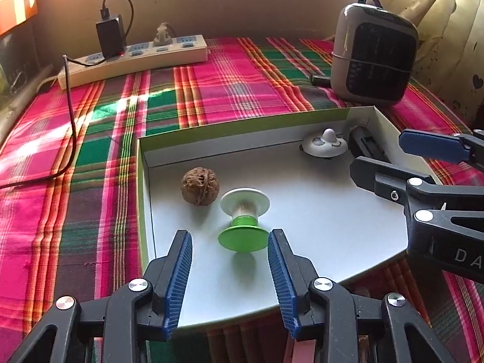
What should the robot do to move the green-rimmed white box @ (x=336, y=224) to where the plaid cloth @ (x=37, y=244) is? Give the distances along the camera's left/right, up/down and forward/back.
Left 24.1 centimeters, down 2.0 centimeters, back 2.1 centimeters
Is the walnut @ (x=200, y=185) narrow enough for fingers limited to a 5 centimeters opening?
Yes
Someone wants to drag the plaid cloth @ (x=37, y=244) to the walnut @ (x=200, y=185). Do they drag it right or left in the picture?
Right
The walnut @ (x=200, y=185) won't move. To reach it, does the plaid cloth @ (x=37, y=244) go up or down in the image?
Up
